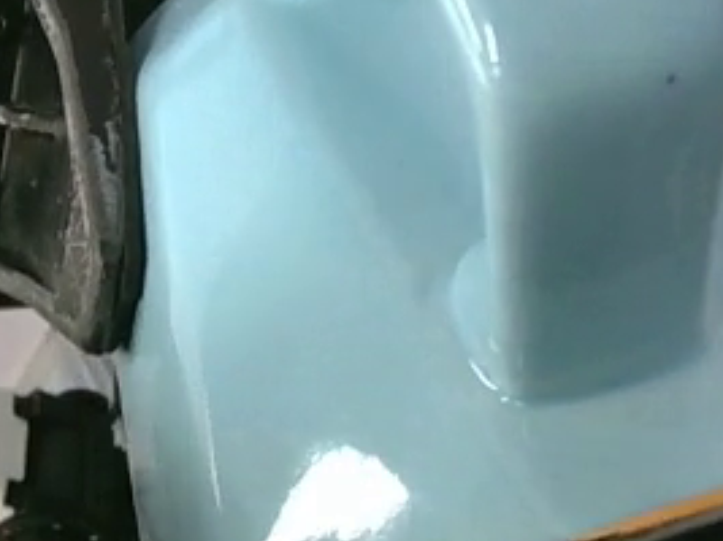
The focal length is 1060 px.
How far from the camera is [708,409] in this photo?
0.260 feet

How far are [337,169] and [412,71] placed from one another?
13mm

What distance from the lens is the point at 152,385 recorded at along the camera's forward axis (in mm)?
106

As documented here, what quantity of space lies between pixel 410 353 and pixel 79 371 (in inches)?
30.58

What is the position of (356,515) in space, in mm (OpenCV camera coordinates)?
(-1, 18, 82)

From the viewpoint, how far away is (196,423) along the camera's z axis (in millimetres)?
97

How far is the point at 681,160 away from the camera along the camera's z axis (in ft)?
0.218

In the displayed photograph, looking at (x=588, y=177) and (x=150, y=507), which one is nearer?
(x=588, y=177)

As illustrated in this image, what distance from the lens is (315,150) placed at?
0.098m

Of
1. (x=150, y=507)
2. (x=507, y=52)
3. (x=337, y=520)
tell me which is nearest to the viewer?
(x=507, y=52)

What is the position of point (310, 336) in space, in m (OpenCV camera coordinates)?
(-0.005, 0.005, 0.090)

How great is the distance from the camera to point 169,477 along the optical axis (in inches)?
3.96

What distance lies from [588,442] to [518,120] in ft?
0.088

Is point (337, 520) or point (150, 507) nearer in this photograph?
point (337, 520)

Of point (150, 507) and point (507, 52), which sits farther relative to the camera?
point (150, 507)

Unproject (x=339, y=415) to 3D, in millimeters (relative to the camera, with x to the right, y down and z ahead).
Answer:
(-2, 11, 86)

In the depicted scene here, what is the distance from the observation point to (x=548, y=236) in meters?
0.069

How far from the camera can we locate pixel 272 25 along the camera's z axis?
0.360 feet

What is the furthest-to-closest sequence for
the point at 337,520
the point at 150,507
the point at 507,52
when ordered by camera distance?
the point at 150,507
the point at 337,520
the point at 507,52

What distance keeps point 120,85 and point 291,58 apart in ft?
0.100

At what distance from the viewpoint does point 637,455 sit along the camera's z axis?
77 millimetres

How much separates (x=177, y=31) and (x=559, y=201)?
7.1 cm

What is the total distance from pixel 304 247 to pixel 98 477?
49.1 centimetres
